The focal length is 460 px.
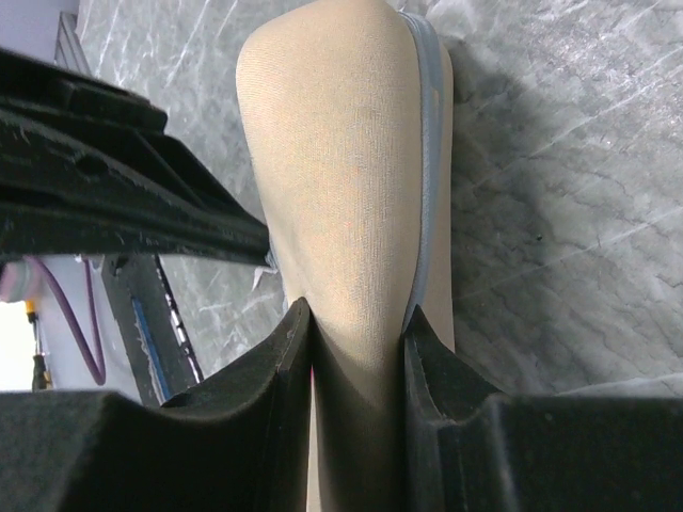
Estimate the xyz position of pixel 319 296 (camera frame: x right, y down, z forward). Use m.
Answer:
(-0.005, 0.010, 0.118)

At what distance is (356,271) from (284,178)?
0.035 meters

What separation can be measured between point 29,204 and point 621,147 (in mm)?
182

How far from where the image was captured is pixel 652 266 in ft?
0.383

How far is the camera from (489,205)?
0.155 m

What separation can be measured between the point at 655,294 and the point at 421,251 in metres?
0.065

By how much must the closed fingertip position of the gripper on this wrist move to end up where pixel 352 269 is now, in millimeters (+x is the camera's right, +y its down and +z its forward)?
(-4, -15, -36)

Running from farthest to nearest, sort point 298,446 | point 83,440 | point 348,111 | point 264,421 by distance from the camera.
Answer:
1. point 348,111
2. point 298,446
3. point 264,421
4. point 83,440

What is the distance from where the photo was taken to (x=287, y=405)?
3.32 inches

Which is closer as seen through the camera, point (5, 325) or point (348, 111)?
point (348, 111)

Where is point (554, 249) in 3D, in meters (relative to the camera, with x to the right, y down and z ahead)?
(0.066, -0.002, 0.138)

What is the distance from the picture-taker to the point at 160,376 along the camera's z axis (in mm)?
403

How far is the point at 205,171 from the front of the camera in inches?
8.56

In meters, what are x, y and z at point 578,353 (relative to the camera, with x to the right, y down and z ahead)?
(0.071, 0.029, 0.133)

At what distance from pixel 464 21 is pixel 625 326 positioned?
0.115m

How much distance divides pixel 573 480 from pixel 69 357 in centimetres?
78.9

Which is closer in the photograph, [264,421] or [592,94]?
[264,421]

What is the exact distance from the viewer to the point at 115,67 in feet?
1.571

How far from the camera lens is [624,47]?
120mm

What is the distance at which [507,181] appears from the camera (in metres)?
0.149

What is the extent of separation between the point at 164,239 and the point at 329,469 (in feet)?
0.356

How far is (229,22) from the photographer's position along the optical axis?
292 millimetres

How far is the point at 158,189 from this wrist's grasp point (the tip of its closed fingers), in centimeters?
8.7

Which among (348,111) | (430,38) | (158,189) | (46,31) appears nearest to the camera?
(348,111)

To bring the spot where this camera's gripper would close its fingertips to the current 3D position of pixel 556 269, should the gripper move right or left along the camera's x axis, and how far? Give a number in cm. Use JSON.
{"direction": "right", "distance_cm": 5.9}

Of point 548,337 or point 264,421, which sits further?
point 548,337

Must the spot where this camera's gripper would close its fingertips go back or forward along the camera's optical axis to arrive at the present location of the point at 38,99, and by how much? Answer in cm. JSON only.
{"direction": "forward", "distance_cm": 2.8}
